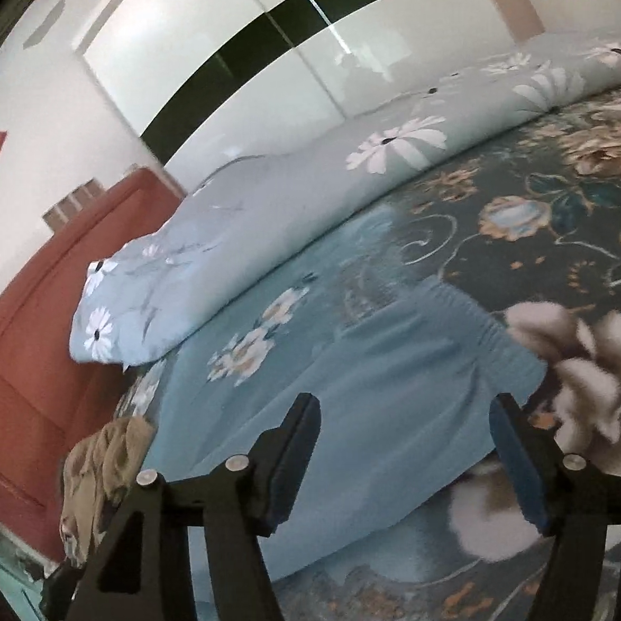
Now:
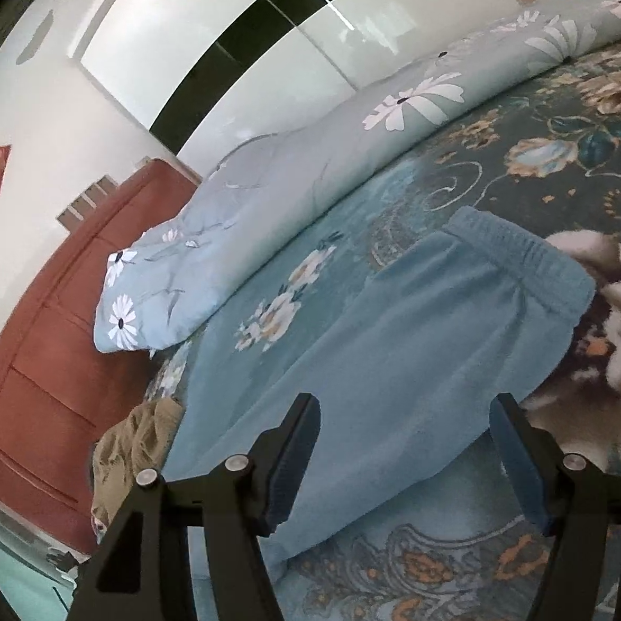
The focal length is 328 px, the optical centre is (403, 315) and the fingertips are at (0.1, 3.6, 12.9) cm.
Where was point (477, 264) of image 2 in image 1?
[437, 337]
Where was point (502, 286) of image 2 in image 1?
[458, 362]
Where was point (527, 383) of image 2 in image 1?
[473, 455]
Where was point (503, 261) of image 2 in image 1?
[461, 338]
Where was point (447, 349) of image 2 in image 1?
[404, 416]
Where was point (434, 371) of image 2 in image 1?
[390, 438]
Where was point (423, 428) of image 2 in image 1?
[382, 484]
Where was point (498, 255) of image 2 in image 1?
[457, 332]
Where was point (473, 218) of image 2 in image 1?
[438, 290]
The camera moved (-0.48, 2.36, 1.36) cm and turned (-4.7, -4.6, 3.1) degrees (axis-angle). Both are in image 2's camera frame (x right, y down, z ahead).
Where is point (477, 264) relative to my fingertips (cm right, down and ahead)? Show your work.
Same point in image 1: (437, 337)
Lens distortion: small
With the camera's turn undone = (437, 337) rotated by (4.7, 4.6, -3.1) degrees = (464, 308)
Disparity in y = 308 - 264 = 44 px
Pixels from centre = 308 - 315 = -7 px
Depth = (focal length * move down - pixels from centre * move ahead) / disparity = (328 * 2.36 - (-7) * 1.36) / 44 = (774.08 - (-9.52)) / 44 = 783.6 / 44 = 17.8 cm
Right of the camera ≈ 4.2 cm
Down from the camera ≈ -2.9 cm
Offset = (right, down, depth) - fingertips = (4.2, -2.9, 17.8) - (0.1, 3.6, 12.9) = (4.1, -6.5, 4.9) cm
Is that point where the fingertips would close? no
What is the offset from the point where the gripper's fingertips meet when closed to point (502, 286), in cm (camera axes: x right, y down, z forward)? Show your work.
Same point in image 1: (458, 362)
Lens distortion: small
With the camera's turn undone = (458, 362) rotated by (4.7, 4.6, -3.1) degrees = (487, 332)
Disparity in y = 332 - 286 = 46 px
Pixels from centre = 332 - 315 = 17 px
Depth = (focal length * move down - pixels from centre * move ahead) / disparity = (328 * 2.36 - 17 * 1.36) / 46 = (774.08 - 23.12) / 46 = 750.96 / 46 = 16.3 cm
Right of the camera ≈ 5.1 cm
Down from the camera ≈ -1.5 cm
Offset = (right, down, depth) - fingertips = (5.1, -1.5, 16.3) - (0.1, 3.6, 12.9) = (5.0, -5.1, 3.4) cm
Is that point where the fingertips would close? no
